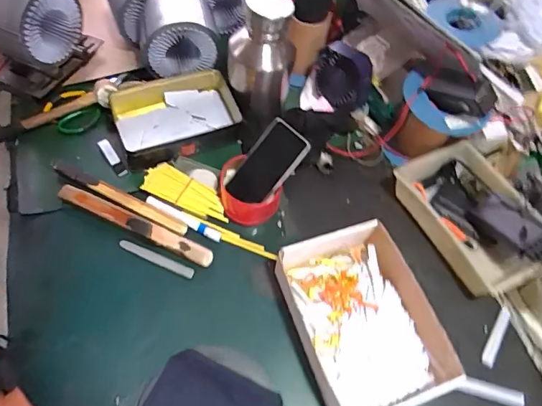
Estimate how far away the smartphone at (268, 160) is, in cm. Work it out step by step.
Opposite edges: (295, 129), (239, 200)
True span parallel to the image plane ≈ 15.1 cm
Span in the image = √((295 - 239)² + (200 - 129)²) = 90 px
Focal length ≈ 430 px
Depth = focal length × true span / span in the image = 430 × 15.1 / 90 = 72.1 cm
